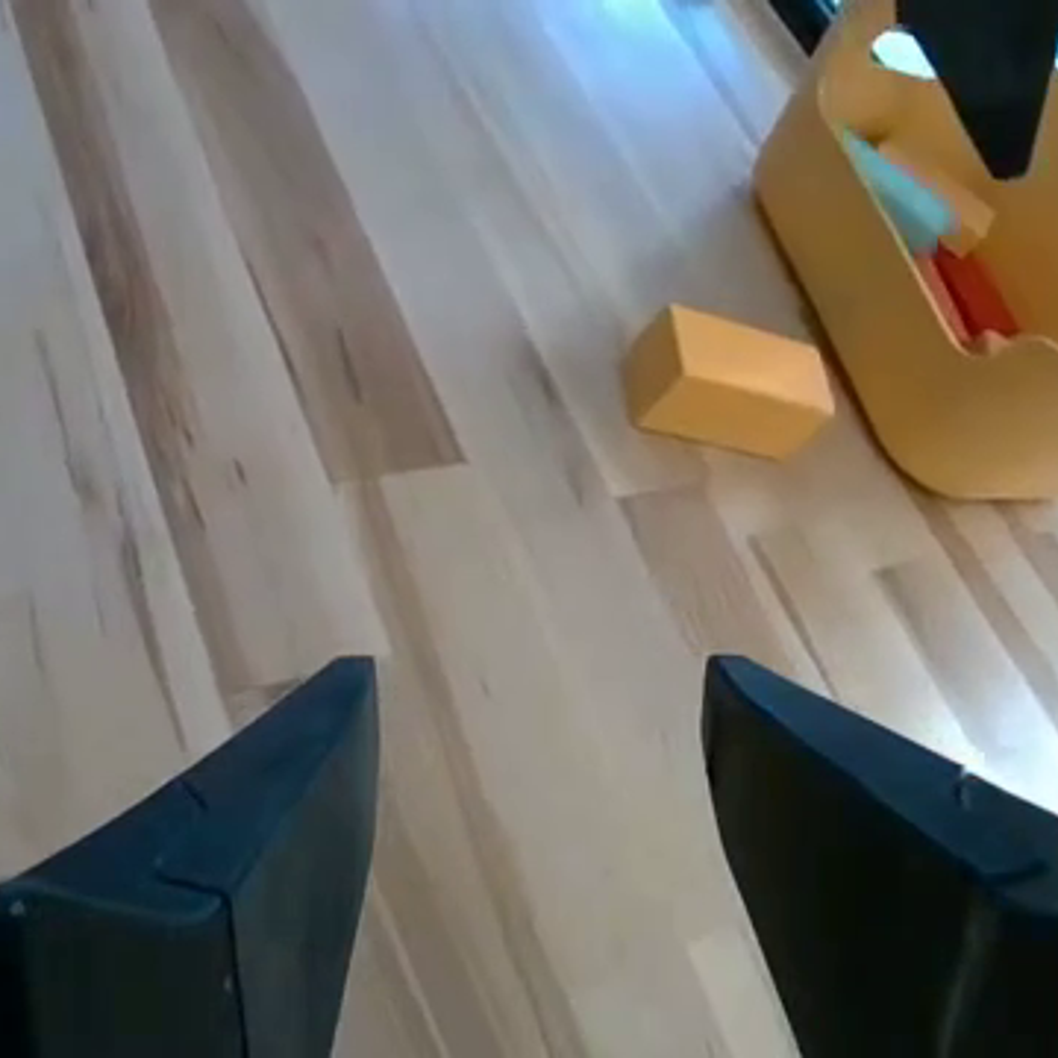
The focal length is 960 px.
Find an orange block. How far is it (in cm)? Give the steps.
Pixel: (727, 383)
Endpoints: (631, 358), (829, 415)
Size in pixels = √((829 − 631)² + (415 − 358)²) = 206 px
Physical size ≈ 6.6 cm
Depth = focal length × physical size ÷ size in pixels = 960 × 6.6 ÷ 206 = 30.8 cm
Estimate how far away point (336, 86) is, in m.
0.337
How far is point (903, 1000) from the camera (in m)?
0.067
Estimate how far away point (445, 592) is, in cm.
25.0
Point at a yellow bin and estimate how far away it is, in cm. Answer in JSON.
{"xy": [1053, 427], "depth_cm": 30.9}
